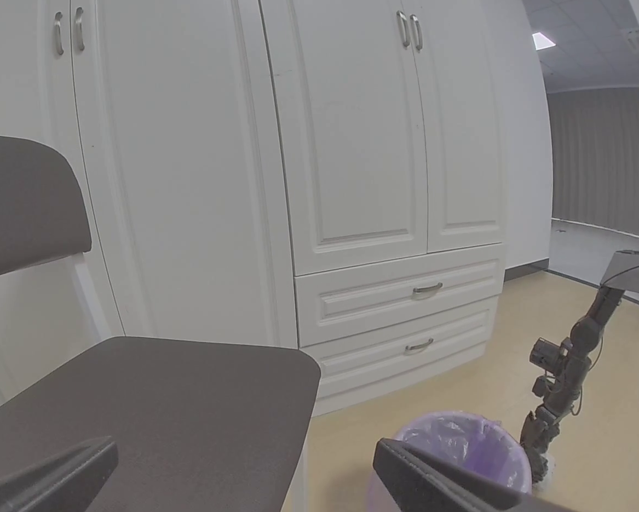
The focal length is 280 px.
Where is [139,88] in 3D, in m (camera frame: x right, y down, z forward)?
(-0.322, -0.343, 0.446)

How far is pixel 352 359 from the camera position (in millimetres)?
769

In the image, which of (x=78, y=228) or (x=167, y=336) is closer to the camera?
(x=78, y=228)

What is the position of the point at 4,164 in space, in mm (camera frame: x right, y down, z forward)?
(-410, -153, 231)

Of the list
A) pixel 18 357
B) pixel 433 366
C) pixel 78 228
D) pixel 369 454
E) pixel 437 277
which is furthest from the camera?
pixel 433 366

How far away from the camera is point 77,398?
21.7cm

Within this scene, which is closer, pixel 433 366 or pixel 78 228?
pixel 78 228

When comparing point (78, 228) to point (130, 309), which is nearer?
point (78, 228)

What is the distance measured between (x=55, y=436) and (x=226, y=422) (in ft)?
0.590

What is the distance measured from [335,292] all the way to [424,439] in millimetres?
379

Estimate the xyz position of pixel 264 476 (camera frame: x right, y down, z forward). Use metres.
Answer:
(-0.031, 0.156, 0.163)

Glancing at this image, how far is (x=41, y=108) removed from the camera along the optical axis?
35.9 centimetres

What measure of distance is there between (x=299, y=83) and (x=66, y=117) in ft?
1.575

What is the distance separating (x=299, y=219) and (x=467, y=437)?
54.6 centimetres

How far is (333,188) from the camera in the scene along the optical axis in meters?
0.654

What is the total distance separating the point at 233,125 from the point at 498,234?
890 mm

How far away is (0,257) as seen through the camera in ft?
0.706

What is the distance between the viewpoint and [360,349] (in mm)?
773

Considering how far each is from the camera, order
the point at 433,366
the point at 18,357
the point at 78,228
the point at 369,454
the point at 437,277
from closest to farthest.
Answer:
the point at 78,228 → the point at 18,357 → the point at 369,454 → the point at 437,277 → the point at 433,366

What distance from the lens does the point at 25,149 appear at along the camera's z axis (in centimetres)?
26.9

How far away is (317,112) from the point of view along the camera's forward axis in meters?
0.610

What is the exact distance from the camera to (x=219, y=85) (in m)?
0.513

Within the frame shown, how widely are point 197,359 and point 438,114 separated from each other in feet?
2.734
